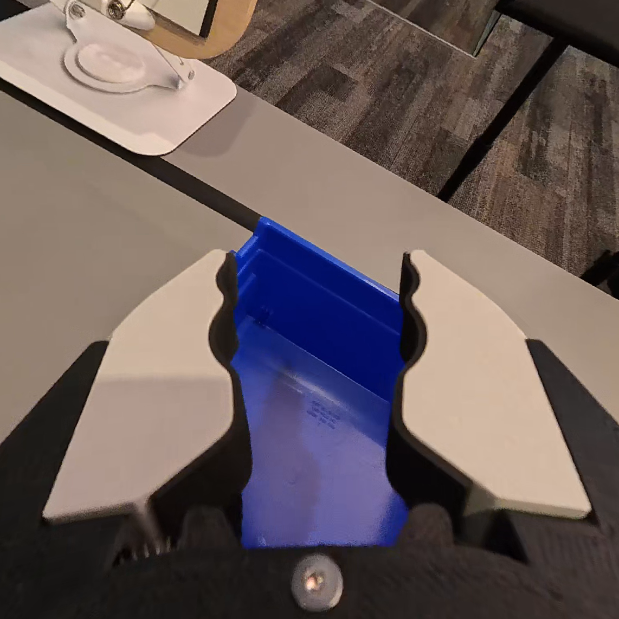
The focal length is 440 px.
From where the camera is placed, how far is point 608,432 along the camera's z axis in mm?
72

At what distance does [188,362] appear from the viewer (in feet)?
0.29

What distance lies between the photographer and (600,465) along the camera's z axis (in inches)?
2.66

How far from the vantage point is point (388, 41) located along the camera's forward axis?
2.15 meters

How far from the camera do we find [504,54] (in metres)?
2.47

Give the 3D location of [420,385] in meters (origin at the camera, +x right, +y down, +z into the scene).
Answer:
(0.021, 0.014, 0.082)

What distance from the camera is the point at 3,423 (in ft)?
0.91

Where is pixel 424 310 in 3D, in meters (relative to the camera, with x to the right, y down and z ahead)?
(0.027, 0.000, 0.100)

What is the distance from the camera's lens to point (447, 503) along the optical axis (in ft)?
0.23

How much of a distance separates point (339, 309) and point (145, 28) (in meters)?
0.24

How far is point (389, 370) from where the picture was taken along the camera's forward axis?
1.055ft

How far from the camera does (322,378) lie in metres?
0.34

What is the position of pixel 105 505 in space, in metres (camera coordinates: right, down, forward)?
(-0.029, 0.028, 0.065)
